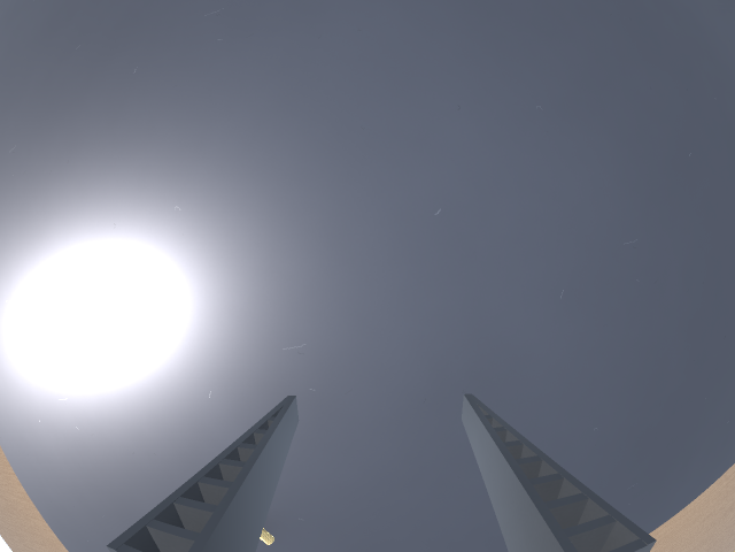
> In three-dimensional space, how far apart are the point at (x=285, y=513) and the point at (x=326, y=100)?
Measured point to point, the point at (x=285, y=513) and the point at (x=326, y=100) are 19.3 centimetres apart.
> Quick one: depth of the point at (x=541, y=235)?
The distance from the camera to the point at (x=541, y=235) is 12.7 centimetres.
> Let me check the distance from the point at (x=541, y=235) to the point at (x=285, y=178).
The actual distance between the point at (x=541, y=235) and the point at (x=285, y=178) is close to 10.5 centimetres.
